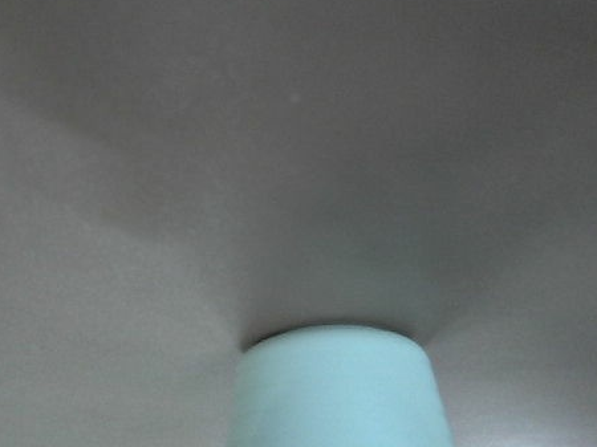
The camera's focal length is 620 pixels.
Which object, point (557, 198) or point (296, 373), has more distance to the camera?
point (296, 373)
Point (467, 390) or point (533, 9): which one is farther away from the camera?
point (467, 390)
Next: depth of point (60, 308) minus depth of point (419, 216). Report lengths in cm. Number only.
3.4
